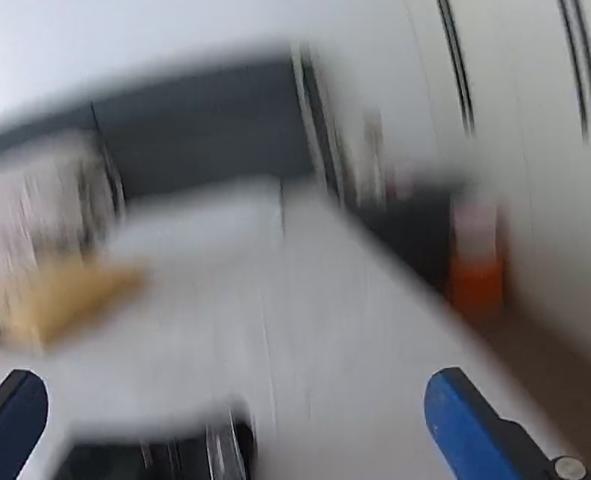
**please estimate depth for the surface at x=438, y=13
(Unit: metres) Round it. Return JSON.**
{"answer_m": 2.1}

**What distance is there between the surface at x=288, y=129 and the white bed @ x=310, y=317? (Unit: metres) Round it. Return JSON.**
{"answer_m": 1.5}

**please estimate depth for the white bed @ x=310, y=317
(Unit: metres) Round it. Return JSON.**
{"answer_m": 0.9}

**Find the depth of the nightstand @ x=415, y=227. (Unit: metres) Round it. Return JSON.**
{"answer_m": 2.1}

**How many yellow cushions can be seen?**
There is one yellow cushion.

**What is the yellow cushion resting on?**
The white bed

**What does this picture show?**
It is a blurry view of a bedroom, with a large white-covered bed, a dark grey headboard, some pillows, and pale cupboard doors on the right, seen between blue and black gripper fingers.

